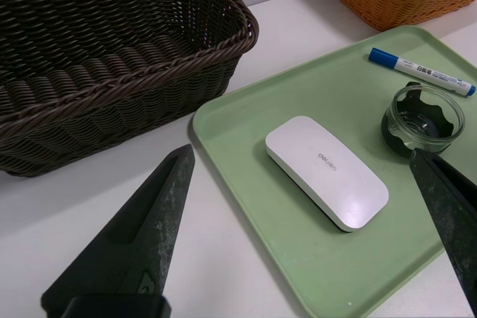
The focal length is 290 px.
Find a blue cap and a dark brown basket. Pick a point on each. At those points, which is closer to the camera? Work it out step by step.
Blue cap: pixel (380, 57), depth ≈ 39.6 cm
Dark brown basket: pixel (107, 66), depth ≈ 35.4 cm
Comparison: 35.4 < 39.6
Closer to the camera: dark brown basket
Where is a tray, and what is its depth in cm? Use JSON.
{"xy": [344, 269], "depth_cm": 26.0}
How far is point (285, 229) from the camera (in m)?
0.28
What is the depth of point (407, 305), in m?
0.25
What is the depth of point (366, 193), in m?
0.27
